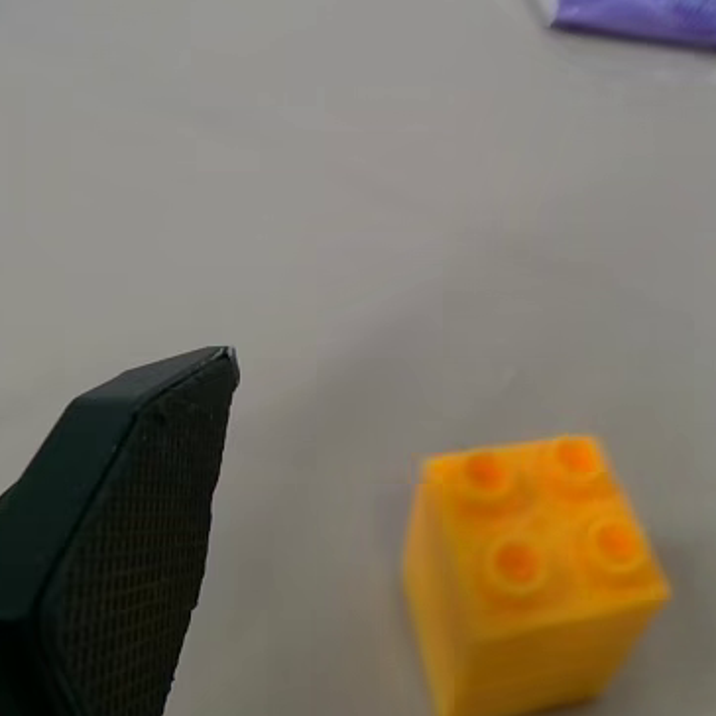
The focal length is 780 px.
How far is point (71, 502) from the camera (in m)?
0.061
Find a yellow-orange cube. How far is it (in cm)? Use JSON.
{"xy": [536, 583], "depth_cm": 11.9}
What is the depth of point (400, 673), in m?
0.139
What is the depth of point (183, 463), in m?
0.083
